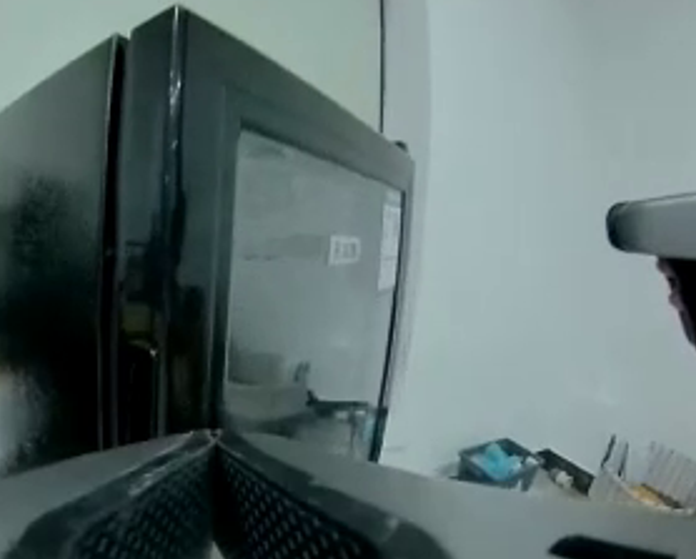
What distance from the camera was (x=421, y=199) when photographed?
1.181 meters

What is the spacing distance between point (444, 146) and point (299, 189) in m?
1.082

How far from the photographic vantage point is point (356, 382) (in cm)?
34.0

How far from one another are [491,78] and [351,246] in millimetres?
1277

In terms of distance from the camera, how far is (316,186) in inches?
8.40

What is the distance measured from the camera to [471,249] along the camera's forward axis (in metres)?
1.290

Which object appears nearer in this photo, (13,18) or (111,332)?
(111,332)

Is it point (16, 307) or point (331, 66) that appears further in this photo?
point (331, 66)

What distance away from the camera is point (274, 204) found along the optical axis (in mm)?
187

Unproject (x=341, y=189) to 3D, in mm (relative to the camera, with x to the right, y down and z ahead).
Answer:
(-2, -56, 237)

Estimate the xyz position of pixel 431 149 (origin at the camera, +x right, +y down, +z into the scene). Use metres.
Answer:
(0.264, -0.383, 1.151)

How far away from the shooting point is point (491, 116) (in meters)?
1.262

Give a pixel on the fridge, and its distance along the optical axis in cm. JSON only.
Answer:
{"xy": [174, 254], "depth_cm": 13.3}

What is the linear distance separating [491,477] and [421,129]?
1081 millimetres

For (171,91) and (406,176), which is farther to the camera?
(406,176)

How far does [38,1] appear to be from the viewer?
66.1 centimetres

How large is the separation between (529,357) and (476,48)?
44.44 inches

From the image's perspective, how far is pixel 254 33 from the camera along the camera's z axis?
3.315ft
